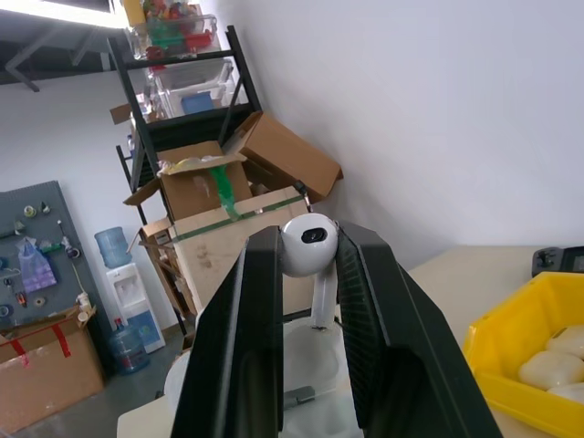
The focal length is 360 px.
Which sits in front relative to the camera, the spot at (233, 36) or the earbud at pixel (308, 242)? the earbud at pixel (308, 242)
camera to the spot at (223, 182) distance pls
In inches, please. 39.7 inches
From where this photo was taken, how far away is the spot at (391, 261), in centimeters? 7.2 centimeters
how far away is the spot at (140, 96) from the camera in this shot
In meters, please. 1.322 meters
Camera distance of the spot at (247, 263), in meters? 0.073 meters
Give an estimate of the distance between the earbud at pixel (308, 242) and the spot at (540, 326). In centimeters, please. 43.5 centimeters
